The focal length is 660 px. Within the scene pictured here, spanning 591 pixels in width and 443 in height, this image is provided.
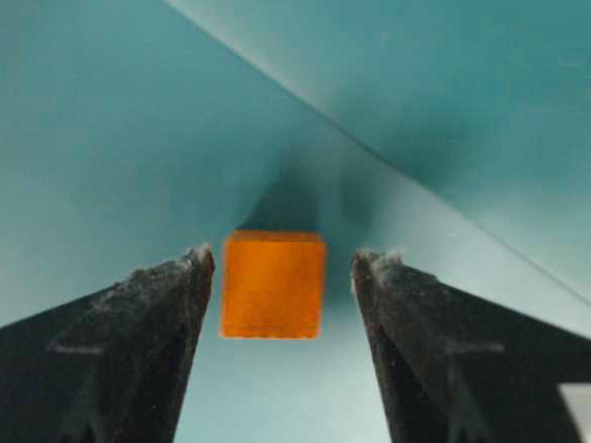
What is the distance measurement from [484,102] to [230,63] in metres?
0.075

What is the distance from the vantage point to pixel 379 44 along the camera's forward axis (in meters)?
0.193

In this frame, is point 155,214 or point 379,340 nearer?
point 379,340

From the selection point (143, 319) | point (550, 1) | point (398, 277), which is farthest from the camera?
point (550, 1)

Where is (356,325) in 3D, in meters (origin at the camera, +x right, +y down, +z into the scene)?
(0.018, 0.031, 0.198)

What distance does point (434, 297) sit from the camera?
0.116 m

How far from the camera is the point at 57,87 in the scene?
0.194 m

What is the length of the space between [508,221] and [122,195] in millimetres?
116

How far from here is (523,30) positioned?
19.2 cm

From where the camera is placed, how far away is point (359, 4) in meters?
0.192

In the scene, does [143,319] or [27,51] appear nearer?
[143,319]

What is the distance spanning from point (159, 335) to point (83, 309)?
14 millimetres

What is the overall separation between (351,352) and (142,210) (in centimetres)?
7.6

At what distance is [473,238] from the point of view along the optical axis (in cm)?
19.9

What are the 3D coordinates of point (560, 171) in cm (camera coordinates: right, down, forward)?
(7.9, -1.5, 19.6)

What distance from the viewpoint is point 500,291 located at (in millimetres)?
201

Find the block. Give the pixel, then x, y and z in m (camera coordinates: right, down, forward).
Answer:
(273, 285), at (-0.006, 0.016, 0.164)

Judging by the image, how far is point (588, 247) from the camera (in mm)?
198
